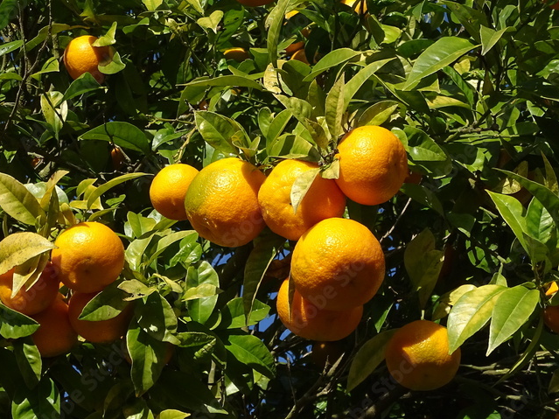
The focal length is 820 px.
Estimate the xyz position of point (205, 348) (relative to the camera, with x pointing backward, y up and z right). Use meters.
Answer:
(-1.94, -0.33, -0.17)

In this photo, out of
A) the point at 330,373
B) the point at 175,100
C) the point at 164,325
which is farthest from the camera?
the point at 175,100

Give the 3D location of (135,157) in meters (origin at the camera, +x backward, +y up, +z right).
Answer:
(-2.73, 0.17, -0.48)

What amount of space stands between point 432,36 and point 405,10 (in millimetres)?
159

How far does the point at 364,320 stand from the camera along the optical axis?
2.26m

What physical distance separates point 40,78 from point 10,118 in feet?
1.41

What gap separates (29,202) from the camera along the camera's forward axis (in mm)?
1823

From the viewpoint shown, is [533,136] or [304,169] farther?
[533,136]

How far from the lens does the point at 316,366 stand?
2.65 m

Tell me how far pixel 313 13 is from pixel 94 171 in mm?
825

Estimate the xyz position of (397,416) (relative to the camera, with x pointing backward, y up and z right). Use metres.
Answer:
(-2.76, -0.68, 0.39)

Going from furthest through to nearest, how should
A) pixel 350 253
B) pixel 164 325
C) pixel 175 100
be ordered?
pixel 175 100 → pixel 164 325 → pixel 350 253

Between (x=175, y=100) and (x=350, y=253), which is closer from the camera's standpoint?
(x=350, y=253)

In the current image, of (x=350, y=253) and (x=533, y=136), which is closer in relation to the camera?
(x=350, y=253)

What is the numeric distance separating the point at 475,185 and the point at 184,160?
834mm

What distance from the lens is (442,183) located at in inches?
84.3

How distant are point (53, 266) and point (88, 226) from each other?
0.38 ft

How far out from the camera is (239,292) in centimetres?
248

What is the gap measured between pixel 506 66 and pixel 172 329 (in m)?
1.00

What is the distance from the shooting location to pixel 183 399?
1.94 metres

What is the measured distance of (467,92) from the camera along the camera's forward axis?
2048mm

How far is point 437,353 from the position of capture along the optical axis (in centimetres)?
175

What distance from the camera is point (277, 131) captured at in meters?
1.72
